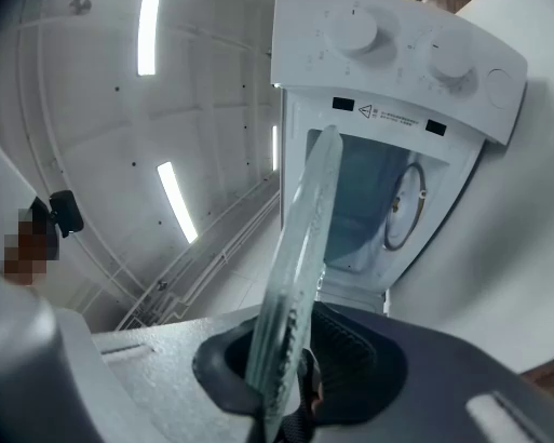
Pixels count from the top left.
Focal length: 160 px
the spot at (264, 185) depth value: 4.60 m
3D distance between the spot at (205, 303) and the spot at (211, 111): 3.43 m
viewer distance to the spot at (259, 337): 0.07 m
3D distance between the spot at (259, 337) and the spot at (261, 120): 4.68 m
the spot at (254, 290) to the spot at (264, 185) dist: 2.87 m
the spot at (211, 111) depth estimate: 2.70 m
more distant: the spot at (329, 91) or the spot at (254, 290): the spot at (254, 290)
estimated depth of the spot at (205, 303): 2.64 m
